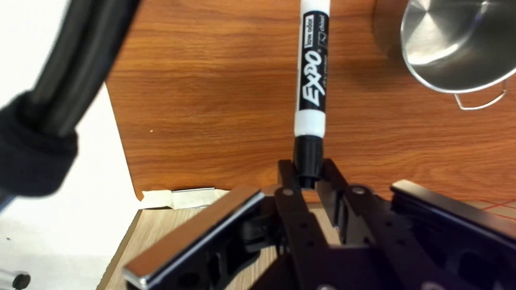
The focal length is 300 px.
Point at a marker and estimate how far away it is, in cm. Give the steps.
Pixel: (312, 52)
Endpoints: (297, 93), (326, 94)
Apparent span = sqrt((326 - 297)^2 + (94 - 93)^2) = 29 px
Actual span ≈ 1.6 cm
Distance = focal length * actual span / apparent span = 300 * 1.6 / 29 = 16.6 cm
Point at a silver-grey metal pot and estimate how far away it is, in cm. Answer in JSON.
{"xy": [450, 36], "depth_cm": 25.2}
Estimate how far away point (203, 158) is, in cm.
31.3
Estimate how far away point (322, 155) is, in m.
0.164
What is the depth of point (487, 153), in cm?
30.6
